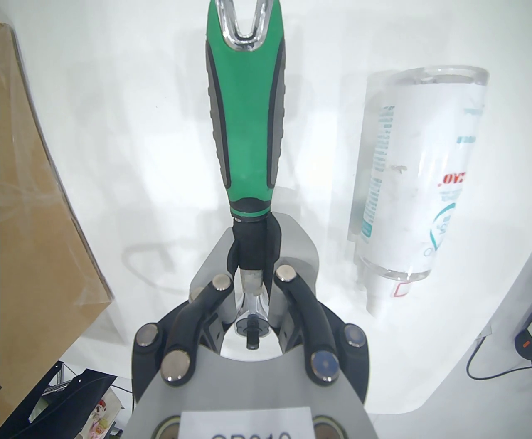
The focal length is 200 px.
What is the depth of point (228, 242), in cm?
10.9
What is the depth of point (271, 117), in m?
0.071
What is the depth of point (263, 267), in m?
0.116
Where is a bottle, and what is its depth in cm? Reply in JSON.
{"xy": [429, 116], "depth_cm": 7.5}
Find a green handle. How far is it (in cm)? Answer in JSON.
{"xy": [246, 75], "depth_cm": 6.2}
